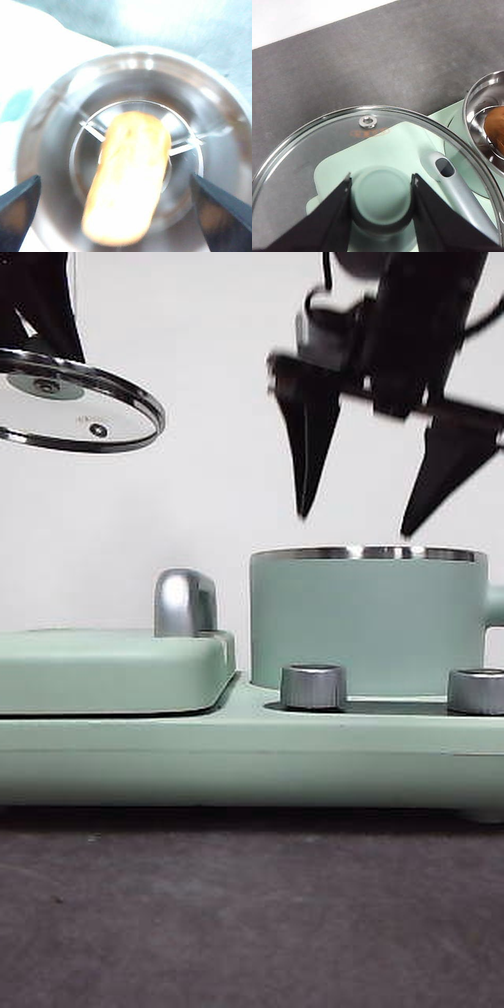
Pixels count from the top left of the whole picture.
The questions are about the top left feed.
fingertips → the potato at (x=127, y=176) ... 2.8 cm
